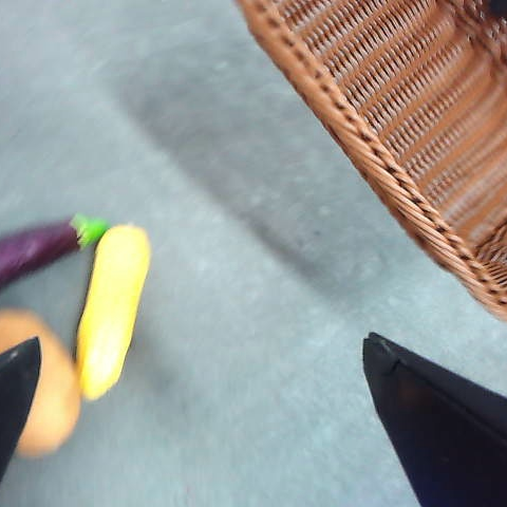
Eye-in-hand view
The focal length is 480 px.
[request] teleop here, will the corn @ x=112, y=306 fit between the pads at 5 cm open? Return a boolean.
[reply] true
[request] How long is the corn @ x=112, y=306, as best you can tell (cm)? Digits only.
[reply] 14.0
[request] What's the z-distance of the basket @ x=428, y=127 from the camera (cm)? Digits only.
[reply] 36.1
